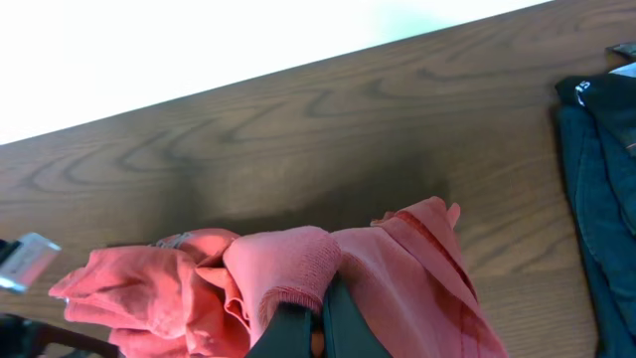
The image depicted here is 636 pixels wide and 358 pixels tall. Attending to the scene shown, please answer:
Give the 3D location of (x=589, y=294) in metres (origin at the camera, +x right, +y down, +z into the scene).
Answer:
(0.267, 0.114, 0.310)

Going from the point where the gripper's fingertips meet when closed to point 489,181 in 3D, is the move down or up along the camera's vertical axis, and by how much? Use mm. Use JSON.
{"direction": "up", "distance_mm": 30}

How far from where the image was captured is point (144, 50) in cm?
46.5

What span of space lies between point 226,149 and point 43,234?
33.7 cm

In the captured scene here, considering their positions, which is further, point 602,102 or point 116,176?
point 116,176

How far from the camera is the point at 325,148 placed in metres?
0.448

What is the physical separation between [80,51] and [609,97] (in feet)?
2.161

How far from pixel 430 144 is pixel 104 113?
0.564 metres

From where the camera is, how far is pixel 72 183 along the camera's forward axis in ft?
1.794

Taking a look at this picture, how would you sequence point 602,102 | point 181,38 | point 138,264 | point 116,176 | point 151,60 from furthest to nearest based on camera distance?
point 116,176 > point 151,60 > point 181,38 > point 138,264 > point 602,102

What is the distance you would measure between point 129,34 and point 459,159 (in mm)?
468

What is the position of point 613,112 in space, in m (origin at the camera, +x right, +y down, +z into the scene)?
(0.301, -0.065, 0.322)

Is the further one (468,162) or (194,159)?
(194,159)

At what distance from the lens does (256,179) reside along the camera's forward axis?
45.7 centimetres

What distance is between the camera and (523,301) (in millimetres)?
322

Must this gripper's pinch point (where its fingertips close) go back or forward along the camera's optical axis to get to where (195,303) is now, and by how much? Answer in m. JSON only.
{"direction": "forward", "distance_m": 0.258}

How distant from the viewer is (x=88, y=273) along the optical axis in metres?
0.426

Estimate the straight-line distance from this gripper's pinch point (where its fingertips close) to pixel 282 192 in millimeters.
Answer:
347

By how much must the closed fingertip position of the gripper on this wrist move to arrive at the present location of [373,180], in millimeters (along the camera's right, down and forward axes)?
(74, -31, 317)

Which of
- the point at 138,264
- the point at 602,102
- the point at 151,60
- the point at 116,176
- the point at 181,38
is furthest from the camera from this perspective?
the point at 116,176

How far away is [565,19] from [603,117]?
188mm

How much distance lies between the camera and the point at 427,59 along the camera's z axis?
461mm

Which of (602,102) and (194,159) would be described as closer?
(602,102)

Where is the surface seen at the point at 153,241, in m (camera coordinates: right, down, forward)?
(-0.232, 0.091, 0.460)

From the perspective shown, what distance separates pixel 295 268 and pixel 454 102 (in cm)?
40.9

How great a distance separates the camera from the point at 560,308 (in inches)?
12.28

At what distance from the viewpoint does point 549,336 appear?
0.306 meters
